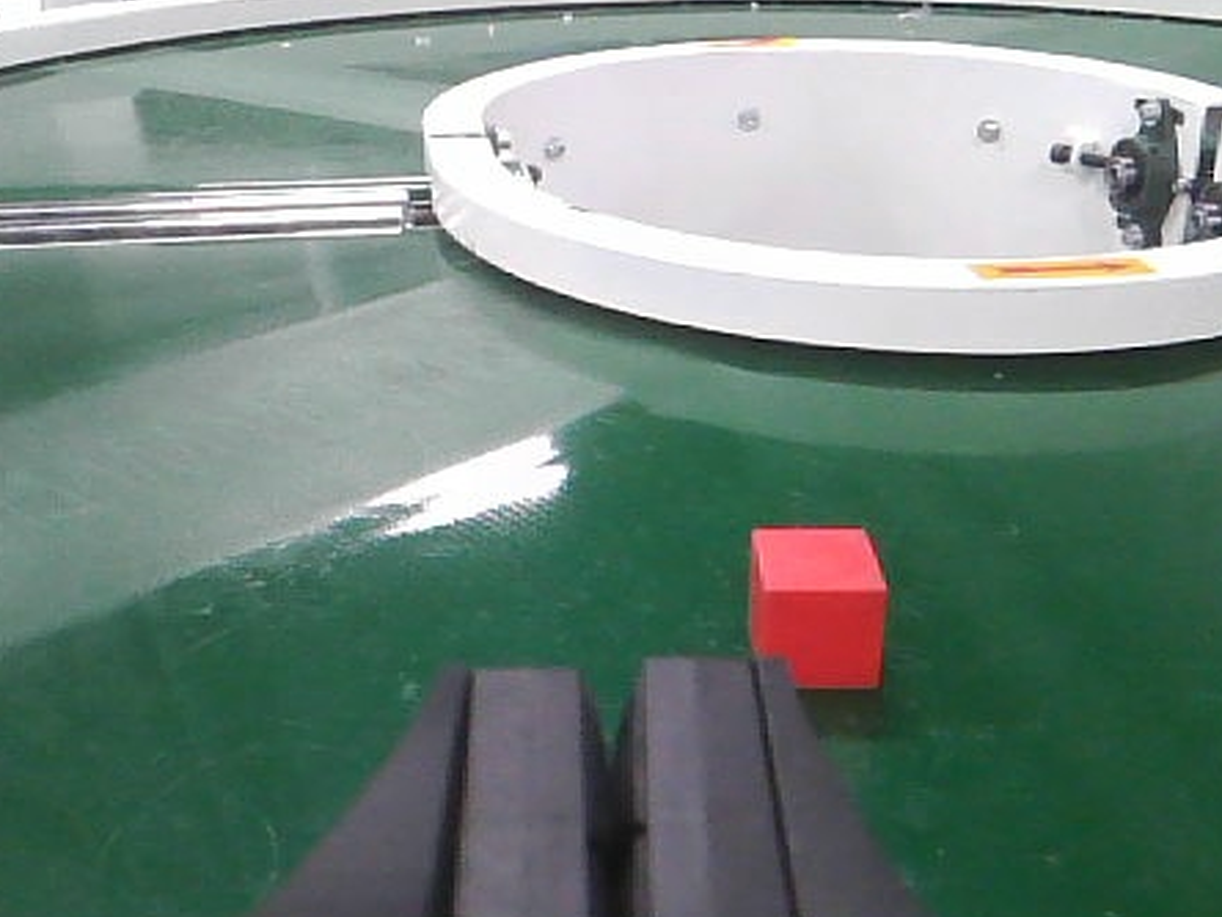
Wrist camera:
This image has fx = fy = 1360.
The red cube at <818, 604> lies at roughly 38.7 centimetres from the camera.
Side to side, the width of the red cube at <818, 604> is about 3.9 centimetres.
